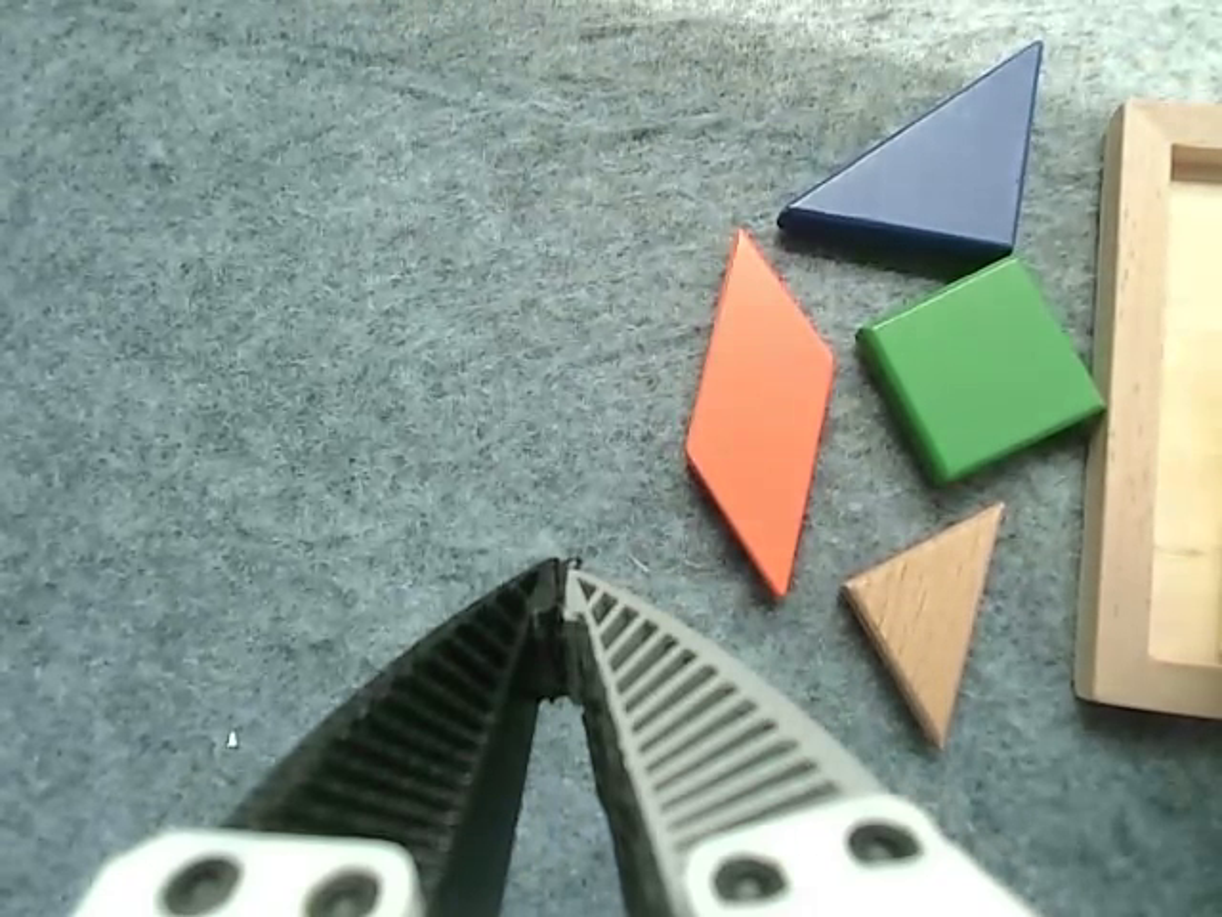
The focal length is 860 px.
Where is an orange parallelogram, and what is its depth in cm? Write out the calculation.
Position in the image: (760, 407)
Endpoints: (696, 401), (821, 427)
Size in pixels = √((821 - 696)² + (427 - 401)²) = 128 px
Actual size ≈ 2.5 cm
Distance = focal length × actual size / size in pixels = 860 × 2.5 / 128 = 16.8 cm
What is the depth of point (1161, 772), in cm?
16.4
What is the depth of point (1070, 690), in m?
0.17
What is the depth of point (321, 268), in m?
0.19
